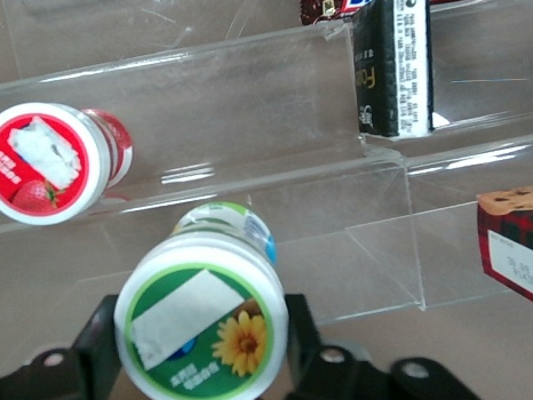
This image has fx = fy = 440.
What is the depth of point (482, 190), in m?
0.224
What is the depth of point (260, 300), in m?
0.131
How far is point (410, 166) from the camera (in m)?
0.222
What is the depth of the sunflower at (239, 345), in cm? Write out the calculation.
Real size ~ 1.7 cm
Endpoints: (232, 367), (249, 316)
Size in pixels = sqrt((249 - 232)**2 + (367 - 316)**2) = 54 px
Distance = focal length * real size / size in pixels = 440 * 1.7 / 54 = 13.9 cm
